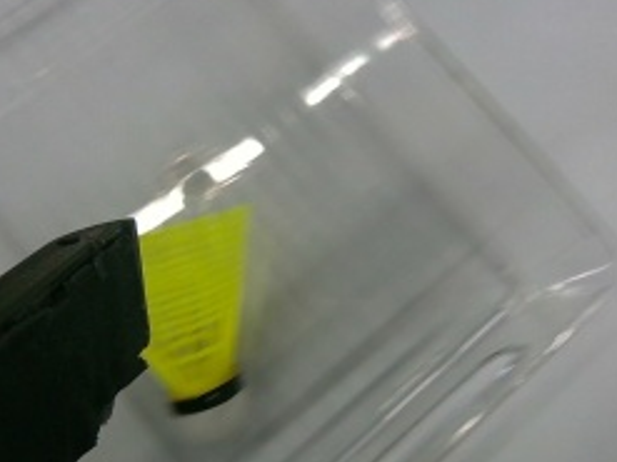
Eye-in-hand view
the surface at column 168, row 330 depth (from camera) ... 20 centimetres
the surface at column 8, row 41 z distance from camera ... 25 centimetres
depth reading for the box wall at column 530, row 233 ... 22 centimetres
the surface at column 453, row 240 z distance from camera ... 22 centimetres
